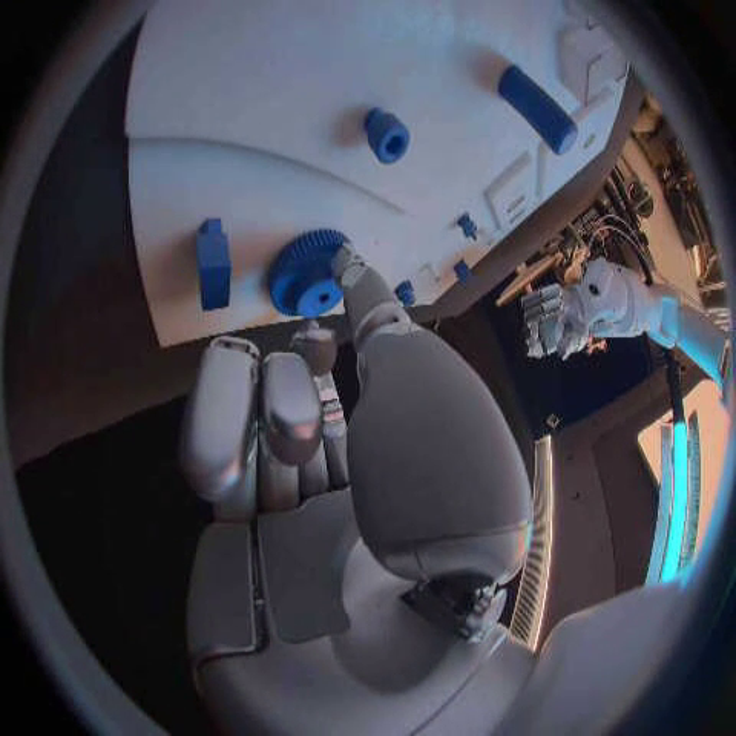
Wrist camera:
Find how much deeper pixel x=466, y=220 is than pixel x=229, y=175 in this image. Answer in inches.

Approx. 4 inches.

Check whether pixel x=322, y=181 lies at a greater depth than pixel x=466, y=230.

Nope.

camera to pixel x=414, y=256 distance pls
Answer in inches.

Approx. 7 inches.

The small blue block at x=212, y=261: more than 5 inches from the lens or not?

Nope.

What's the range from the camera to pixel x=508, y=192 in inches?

Approx. 5 inches.

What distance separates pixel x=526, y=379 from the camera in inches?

Approx. 87 inches.

